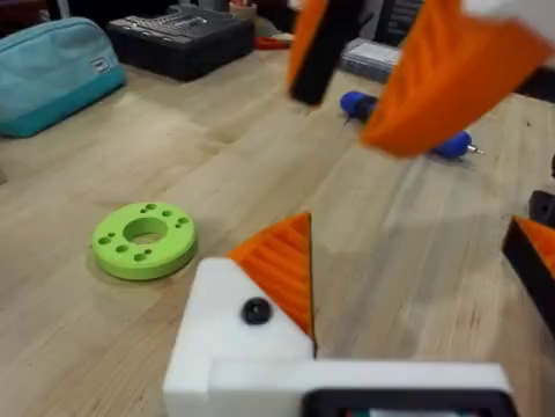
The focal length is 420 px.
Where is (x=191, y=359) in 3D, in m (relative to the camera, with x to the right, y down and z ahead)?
(-0.026, 0.046, 0.131)

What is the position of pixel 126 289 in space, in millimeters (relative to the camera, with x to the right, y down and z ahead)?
(-125, 67, 362)

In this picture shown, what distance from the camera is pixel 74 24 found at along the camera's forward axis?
0.60 metres

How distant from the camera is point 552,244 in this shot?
15.1 centimetres

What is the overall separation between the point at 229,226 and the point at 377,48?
1.984 ft

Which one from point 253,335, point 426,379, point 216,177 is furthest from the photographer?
point 216,177

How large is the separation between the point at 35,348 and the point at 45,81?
370 mm

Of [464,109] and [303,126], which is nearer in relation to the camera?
[464,109]

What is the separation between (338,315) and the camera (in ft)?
1.16

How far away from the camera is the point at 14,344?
1.036 ft

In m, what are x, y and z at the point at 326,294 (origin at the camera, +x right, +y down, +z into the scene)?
(0.044, 0.077, 0.372)

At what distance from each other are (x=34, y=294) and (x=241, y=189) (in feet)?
0.73

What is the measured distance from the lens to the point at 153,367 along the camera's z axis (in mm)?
307

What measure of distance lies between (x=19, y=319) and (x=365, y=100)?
1.683 feet

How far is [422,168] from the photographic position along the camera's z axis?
0.56 m

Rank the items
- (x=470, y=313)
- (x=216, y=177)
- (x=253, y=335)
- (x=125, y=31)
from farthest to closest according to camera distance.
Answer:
(x=125, y=31), (x=216, y=177), (x=470, y=313), (x=253, y=335)

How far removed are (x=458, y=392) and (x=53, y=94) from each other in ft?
1.95

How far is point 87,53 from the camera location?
2.026ft

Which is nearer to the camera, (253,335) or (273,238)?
(253,335)

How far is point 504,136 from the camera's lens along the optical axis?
2.170ft

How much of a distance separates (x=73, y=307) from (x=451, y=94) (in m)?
0.33

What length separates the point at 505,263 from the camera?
41.9 centimetres

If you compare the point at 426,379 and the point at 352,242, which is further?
the point at 352,242
